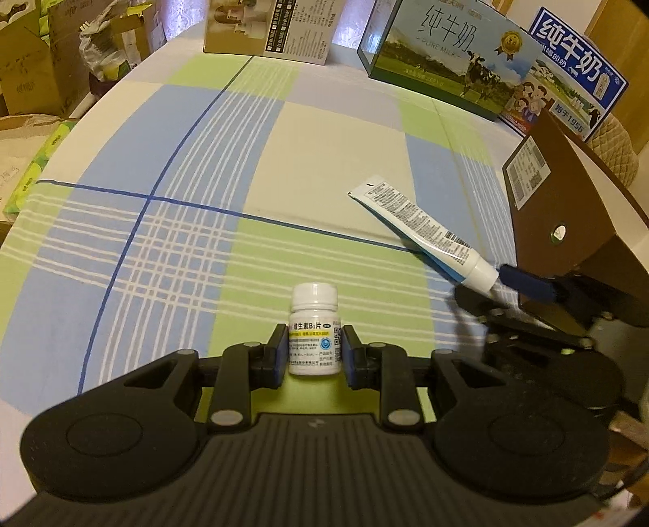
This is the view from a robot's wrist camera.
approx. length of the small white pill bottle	47 millimeters.
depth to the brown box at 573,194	198 millimeters.
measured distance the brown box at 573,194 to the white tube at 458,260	140 millimeters.
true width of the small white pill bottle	25 millimeters.
